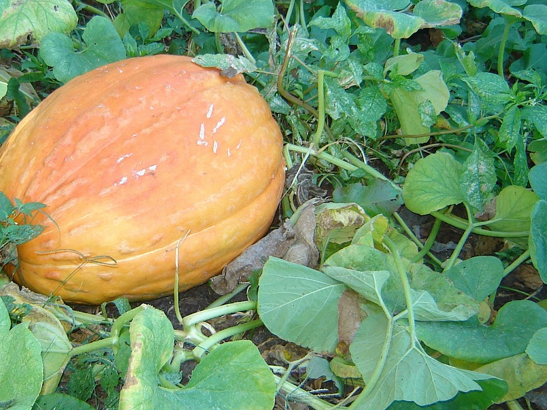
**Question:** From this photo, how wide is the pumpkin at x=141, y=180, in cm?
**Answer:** 32 centimetres

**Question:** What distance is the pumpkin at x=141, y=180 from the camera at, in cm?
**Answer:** 124 centimetres

